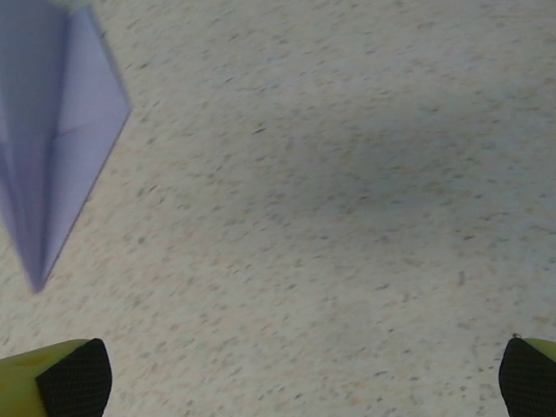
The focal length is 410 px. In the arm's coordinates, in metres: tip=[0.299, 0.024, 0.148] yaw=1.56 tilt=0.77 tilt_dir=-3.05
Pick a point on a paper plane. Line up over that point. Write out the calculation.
Paper plane: pixel (42, 138)
Spot straight below the gripper: (328, 348)
Gap right in the image ≈ -0.182 m
Gap up in the image ≈ 0.130 m
Image right, in the arm's axes = (cos(yaw), sin(yaw)) = (cos(1.56), sin(1.56)) = (0.011, 1.000)
Image up, in the arm's axes = (-sin(yaw), cos(yaw)) = (-1.000, 0.011)
Move = gap right * image right + gap up * image up = -0.182 * (0.011, 1.000) + 0.130 * (-1.000, 0.011) = (-0.132, -0.181) m
Goal = tip + move = (0.299, 0.024) + (-0.132, -0.181) = (0.167, -0.157) m
Length of the move = sqrt((-0.132)^2 + (-0.181)^2) = 0.224 m
Lined up to begin with (within 0.02 m)? 0.224 >= 0.02, so no
